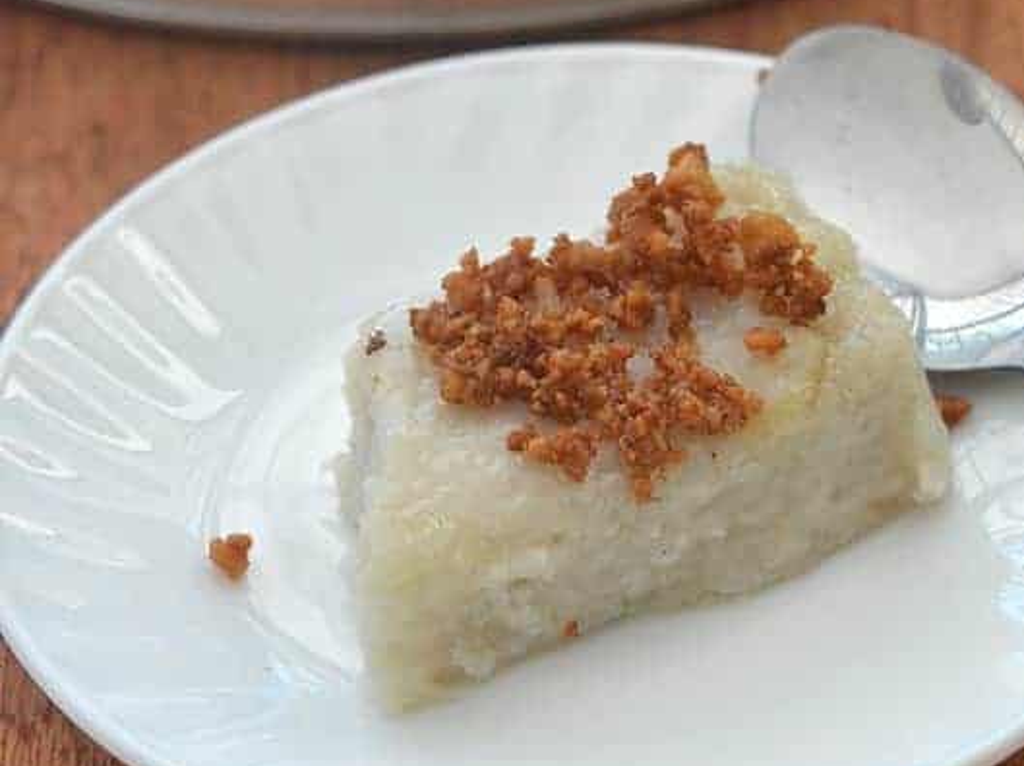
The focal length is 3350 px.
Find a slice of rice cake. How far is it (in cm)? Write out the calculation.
Location: (620, 511)
Edges: (359, 563), (899, 320)
Size in pixels = sqrt((899 - 359)**2 + (563 - 320)**2) = 592 px
True size ~ 8.1 cm
Depth = focal length * true size / size in pixels = 3350 * 8.1 / 592 = 45.8 cm
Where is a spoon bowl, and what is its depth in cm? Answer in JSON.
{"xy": [933, 188], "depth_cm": 52.0}
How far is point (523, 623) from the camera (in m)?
0.451
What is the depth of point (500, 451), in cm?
45.2
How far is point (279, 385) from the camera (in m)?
0.495
